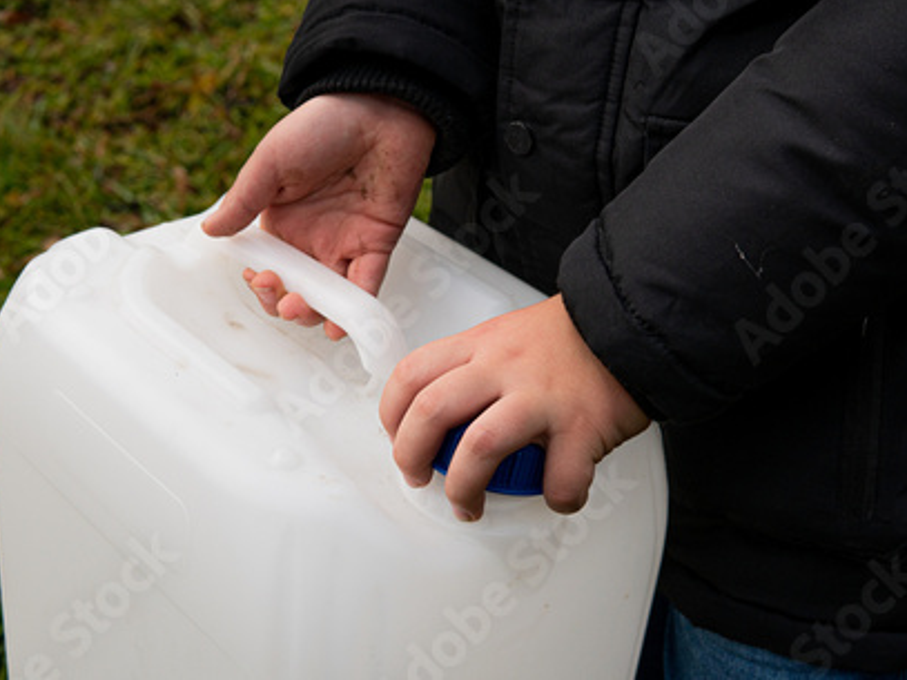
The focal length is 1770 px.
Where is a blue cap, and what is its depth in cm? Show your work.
Location: (509, 469)
Opposite edges: (437, 451), (542, 478)
Apparent span = sqrt((542 - 437)**2 + (478 - 451)**2) = 108 px
Real span ~ 4.2 cm
Distance from the camera = focal length * real span / apparent span = 1770 * 4.2 / 108 = 68.8 cm
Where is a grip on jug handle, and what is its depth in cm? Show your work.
Location: (324, 297)
Opposite edges: (197, 230), (402, 357)
Apparent span = sqrt((402 - 197)**2 + (357 - 230)**2) = 241 px
Real span ~ 10.4 cm
Distance from the camera = focal length * real span / apparent span = 1770 * 10.4 / 241 = 76.4 cm
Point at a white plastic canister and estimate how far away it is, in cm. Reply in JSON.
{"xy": [275, 478], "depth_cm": 71.4}
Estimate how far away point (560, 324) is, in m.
0.70
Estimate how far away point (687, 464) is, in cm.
79.9
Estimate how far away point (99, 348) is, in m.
0.78
